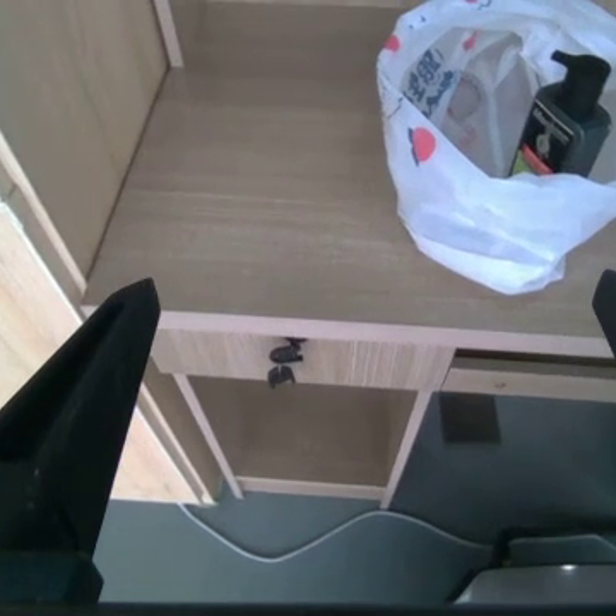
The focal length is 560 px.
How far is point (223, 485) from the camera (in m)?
1.09
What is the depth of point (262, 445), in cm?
101.0
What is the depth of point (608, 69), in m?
0.42
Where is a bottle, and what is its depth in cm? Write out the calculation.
Location: (567, 129)
Edge pixels: (533, 107), (609, 134)
Span in the image = sqrt((609 - 533)^2 + (134 - 107)^2) = 81 px
Actual span ≈ 6.4 cm
Depth = focal length * actual span / span in the image = 560 * 6.4 / 81 = 44.2 cm
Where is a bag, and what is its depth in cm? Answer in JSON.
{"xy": [498, 225], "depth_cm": 42.8}
